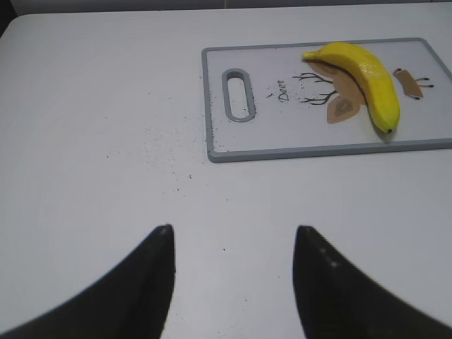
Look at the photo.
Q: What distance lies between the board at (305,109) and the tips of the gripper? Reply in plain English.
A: The distance from the fingertips to the board at (305,109) is 14.7 in.
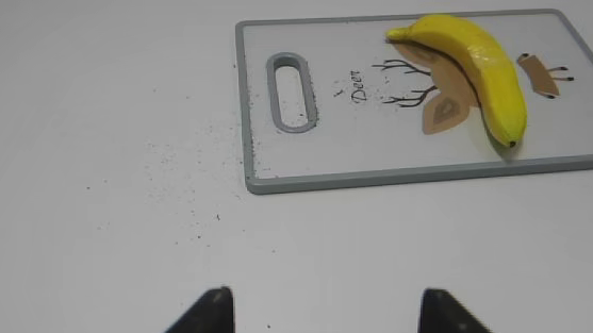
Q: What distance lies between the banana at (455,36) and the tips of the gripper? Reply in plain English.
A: The distance from the fingertips to the banana at (455,36) is 17.0 in.
